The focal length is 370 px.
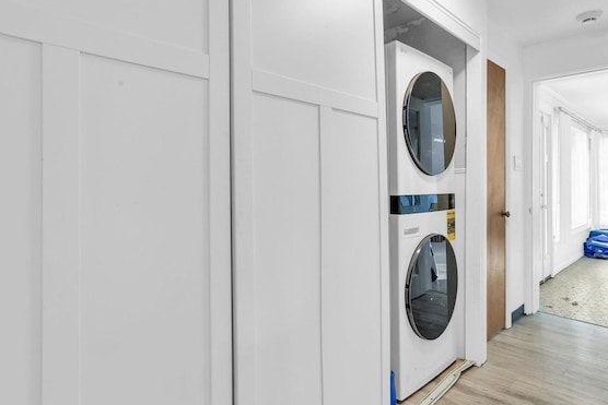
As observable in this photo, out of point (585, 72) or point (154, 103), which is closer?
point (154, 103)

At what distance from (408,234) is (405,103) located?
0.72m

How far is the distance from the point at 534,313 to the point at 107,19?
4025mm

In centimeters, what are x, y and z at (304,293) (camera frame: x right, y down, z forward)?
(0, 32, 131)

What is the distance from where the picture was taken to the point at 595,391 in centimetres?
217

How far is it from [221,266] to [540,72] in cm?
363

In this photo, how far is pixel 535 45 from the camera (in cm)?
340

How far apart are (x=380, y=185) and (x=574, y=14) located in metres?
2.49

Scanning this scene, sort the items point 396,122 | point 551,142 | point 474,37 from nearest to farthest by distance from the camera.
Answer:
point 396,122 < point 474,37 < point 551,142

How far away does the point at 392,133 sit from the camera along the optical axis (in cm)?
199

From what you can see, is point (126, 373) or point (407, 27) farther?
point (407, 27)

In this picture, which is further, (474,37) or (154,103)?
(474,37)

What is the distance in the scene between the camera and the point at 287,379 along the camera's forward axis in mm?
1247

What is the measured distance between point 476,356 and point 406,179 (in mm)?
1354

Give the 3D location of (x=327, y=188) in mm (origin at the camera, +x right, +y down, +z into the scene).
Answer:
(88, -54, 1386)

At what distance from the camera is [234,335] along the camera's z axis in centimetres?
108

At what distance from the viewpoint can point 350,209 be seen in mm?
1506

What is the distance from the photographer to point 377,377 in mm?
1627

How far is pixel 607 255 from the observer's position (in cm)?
606

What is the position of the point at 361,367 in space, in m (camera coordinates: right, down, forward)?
(0.24, 0.68, 1.55)

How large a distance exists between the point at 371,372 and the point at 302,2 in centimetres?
149

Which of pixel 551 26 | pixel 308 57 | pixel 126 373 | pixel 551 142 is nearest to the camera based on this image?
pixel 126 373

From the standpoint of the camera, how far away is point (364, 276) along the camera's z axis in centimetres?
158
